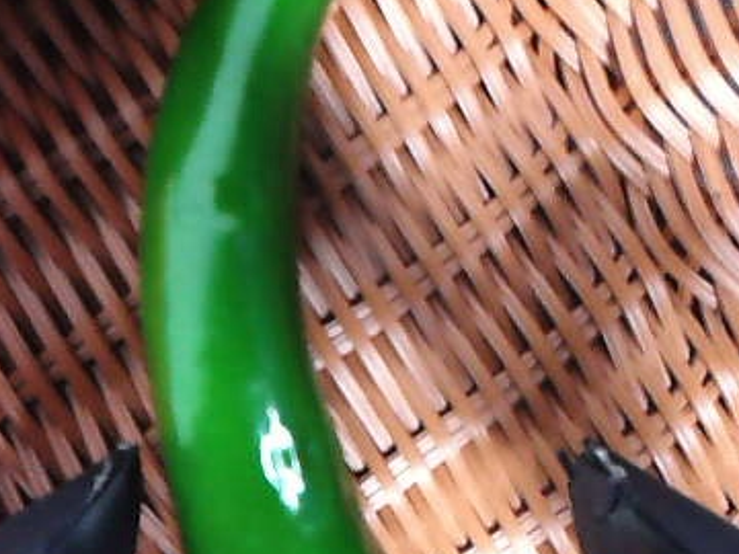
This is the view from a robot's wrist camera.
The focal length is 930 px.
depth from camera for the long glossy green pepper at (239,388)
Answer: About 11.9 centimetres
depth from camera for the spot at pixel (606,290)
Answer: About 14.8 centimetres
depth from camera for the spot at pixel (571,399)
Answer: About 14.8 centimetres
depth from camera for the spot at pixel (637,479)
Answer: About 11.6 centimetres
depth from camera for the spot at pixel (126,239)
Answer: About 14.3 centimetres
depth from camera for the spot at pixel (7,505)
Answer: About 14.2 centimetres
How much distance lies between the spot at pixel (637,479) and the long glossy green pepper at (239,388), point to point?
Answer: About 5.1 centimetres
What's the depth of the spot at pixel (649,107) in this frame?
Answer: About 13.5 centimetres
